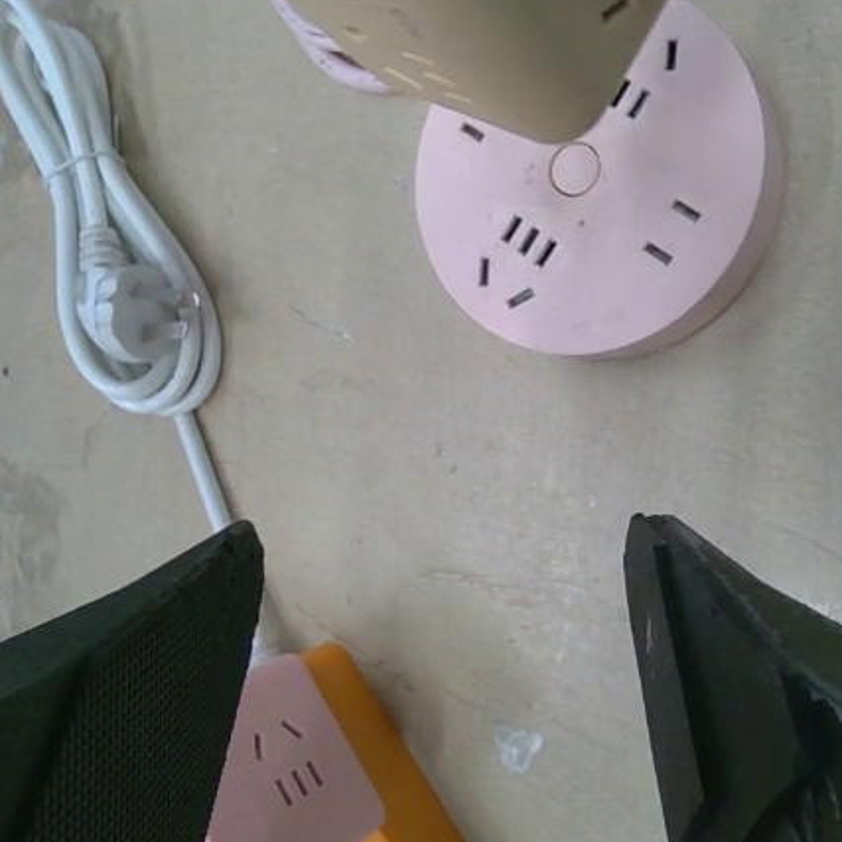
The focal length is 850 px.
### Check whether the beige cube plug sits less than 4 cm away from the jaw tips. Format: JSON
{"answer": false}

